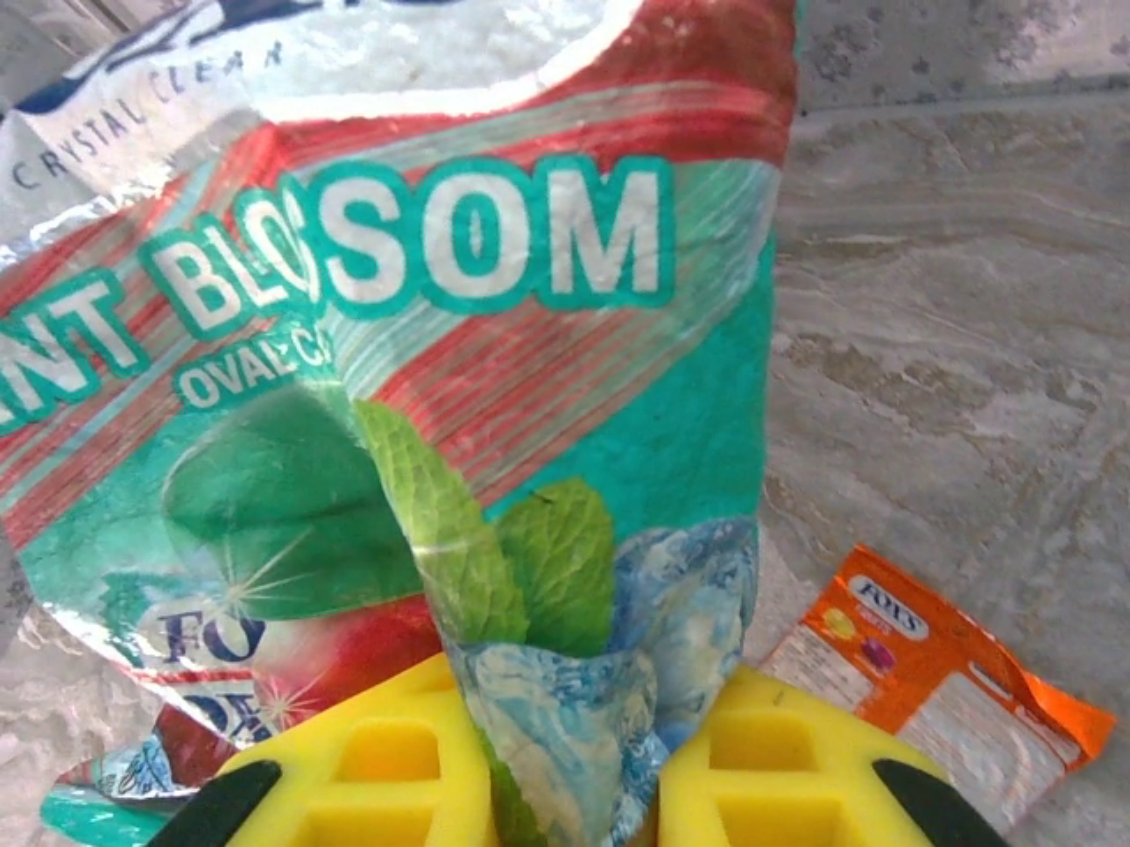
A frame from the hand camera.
Please, the length of the green snack @ <558, 546>? Answer in inches.
0.6 inches
Estimate the camera's range to the orange packet @ <880, 648>. Answer in inches.
13.7 inches
